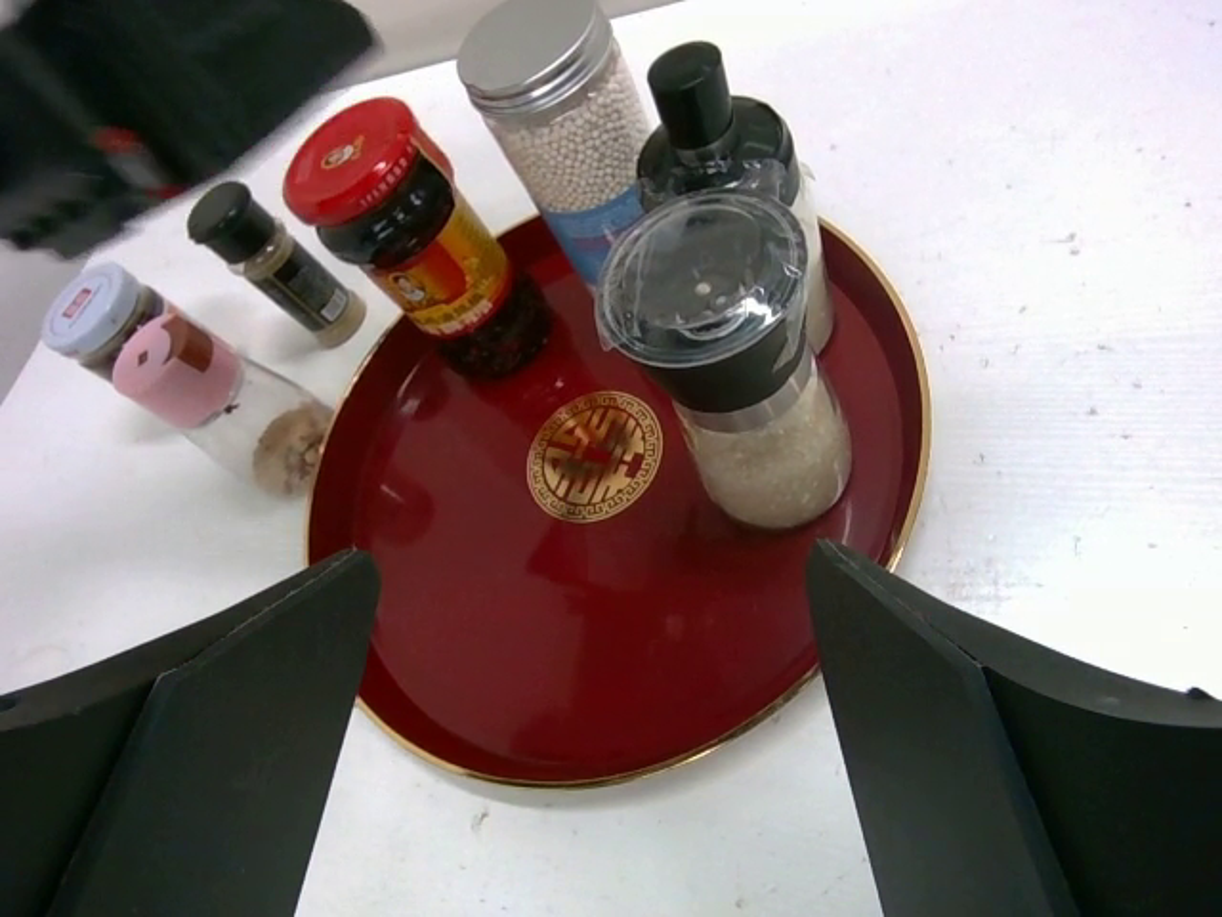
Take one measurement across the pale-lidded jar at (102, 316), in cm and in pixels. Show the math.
Actual size ≈ 5.6 cm
Endpoints: (67, 354), (137, 280)
Size in pixels = sqrt((137 - 67)^2 + (354 - 280)^2) = 102 px
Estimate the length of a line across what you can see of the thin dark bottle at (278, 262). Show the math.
Actual size ≈ 3.4 cm
Endpoints: (256, 285), (298, 243)
Size in pixels = sqrt((298 - 256)^2 + (285 - 243)^2) = 59 px
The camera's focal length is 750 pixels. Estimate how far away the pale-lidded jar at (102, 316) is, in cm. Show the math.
Depth = focal length * actual size / size in pixels = 750 * 5.6 / 102 = 41.2 cm
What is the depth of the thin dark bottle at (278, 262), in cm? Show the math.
Depth = focal length * actual size / size in pixels = 750 * 3.4 / 59 = 43.2 cm
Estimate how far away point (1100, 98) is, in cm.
35.0
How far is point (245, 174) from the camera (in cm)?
63.3
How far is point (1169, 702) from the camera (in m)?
0.068
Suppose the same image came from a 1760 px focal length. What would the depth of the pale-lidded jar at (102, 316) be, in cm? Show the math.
Depth = focal length * actual size / size in pixels = 1760 * 5.6 / 102 = 96.6 cm
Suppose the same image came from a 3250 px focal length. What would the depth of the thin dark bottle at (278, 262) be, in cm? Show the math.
Depth = focal length * actual size / size in pixels = 3250 * 3.4 / 59 = 187.3 cm
